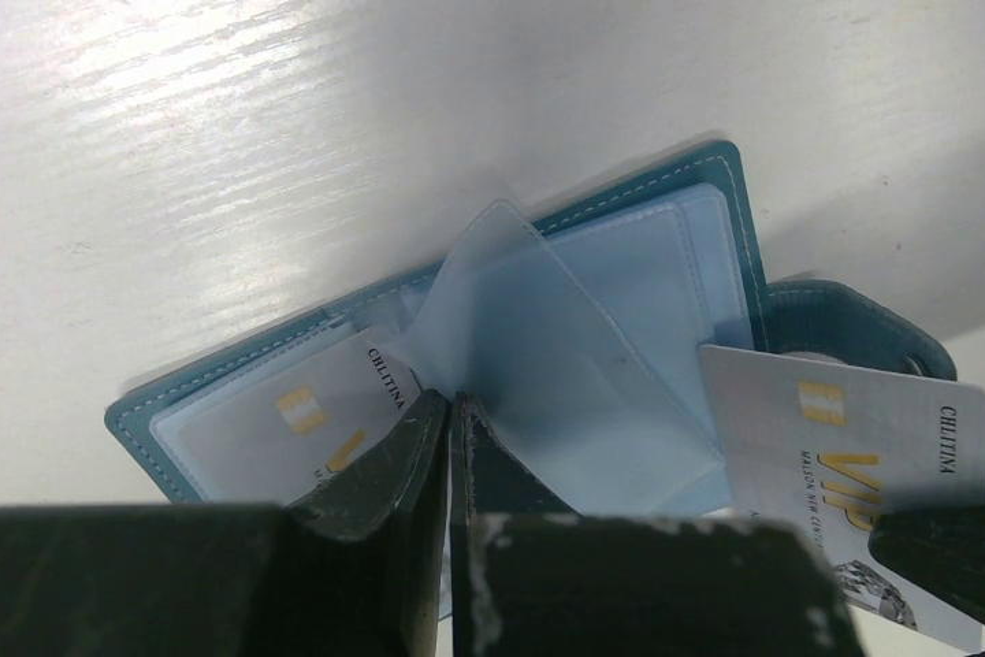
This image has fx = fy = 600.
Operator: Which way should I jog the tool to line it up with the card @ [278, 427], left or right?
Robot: Left, that's it.
